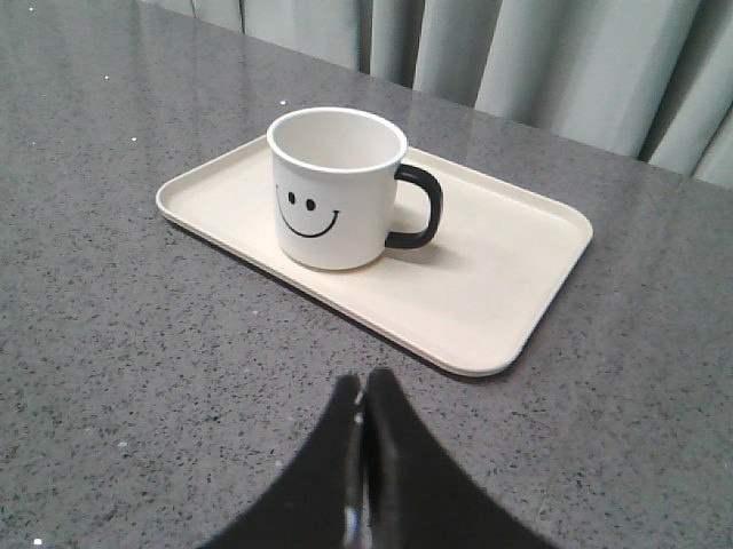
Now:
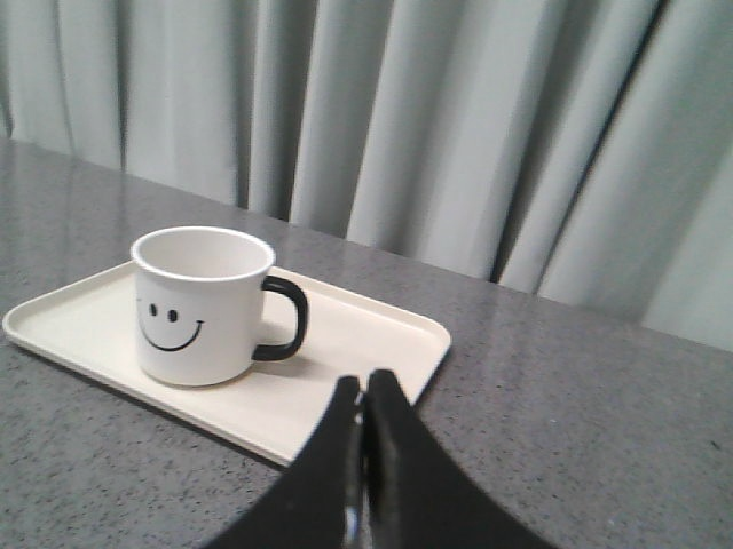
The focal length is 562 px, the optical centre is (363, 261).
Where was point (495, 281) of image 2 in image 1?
[645, 160]
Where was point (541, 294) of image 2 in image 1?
[699, 177]
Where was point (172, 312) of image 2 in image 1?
[309, 201]
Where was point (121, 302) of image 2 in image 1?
[258, 180]
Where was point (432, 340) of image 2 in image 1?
[572, 231]
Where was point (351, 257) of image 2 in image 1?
[480, 131]
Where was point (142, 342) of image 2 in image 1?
[283, 227]
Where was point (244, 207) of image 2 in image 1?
[366, 72]
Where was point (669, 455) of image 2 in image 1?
out of view
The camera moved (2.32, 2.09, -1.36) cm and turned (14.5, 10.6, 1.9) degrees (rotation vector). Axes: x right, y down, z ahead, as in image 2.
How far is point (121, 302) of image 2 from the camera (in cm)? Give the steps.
In image 1: (258, 180)
Lens distortion: small
Without the rotation = (258, 180) rotated by (-14.5, -10.6, -1.9) degrees = (145, 328)
Disparity in y = 328 - 302 = 26 px
Pixels from centre = 328 - 261 = 67 px
Depth = (focal length * move down - pixels from centre * move ahead) / disparity = (562 * 2.09 - 67 * (-1.36)) / 26 = (1174.58 - (-91.12)) / 26 = 1265.7 / 26 = 48.7 cm
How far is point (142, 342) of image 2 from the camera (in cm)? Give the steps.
In image 1: (283, 227)
Lens distortion: small
Without the rotation = (283, 227) rotated by (-14.5, -10.6, -1.9) degrees = (171, 377)
Disparity in y = 377 - 342 = 35 px
Pixels from centre = 377 - 261 = 116 px
Depth = (focal length * move down - pixels from centre * move ahead) / disparity = (562 * 2.09 - 116 * (-1.36)) / 35 = (1174.58 - (-157.76)) / 35 = 1332.34 / 35 = 38.1 cm
